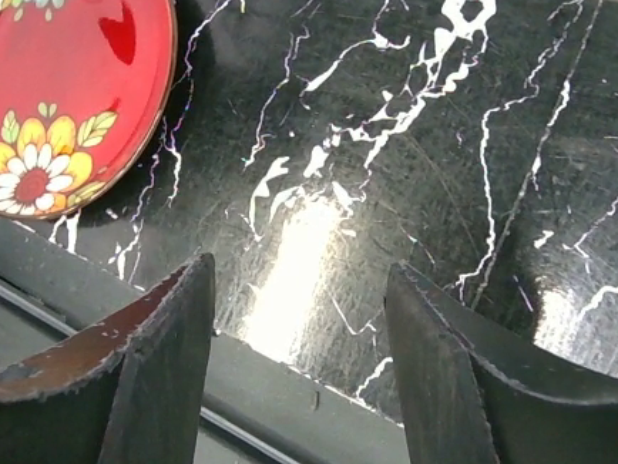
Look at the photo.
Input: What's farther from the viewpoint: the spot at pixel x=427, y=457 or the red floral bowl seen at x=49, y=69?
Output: The red floral bowl seen at x=49, y=69.
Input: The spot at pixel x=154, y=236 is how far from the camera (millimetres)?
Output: 272 mm.
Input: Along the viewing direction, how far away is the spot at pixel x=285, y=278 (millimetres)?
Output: 249 mm.
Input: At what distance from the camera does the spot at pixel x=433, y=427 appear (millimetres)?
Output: 97 mm.
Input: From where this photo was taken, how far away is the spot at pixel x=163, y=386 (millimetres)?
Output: 99 mm.
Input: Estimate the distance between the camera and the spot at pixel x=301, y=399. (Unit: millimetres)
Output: 247 mm.
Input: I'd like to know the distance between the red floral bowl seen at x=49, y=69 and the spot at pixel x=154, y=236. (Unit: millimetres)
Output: 113 mm.
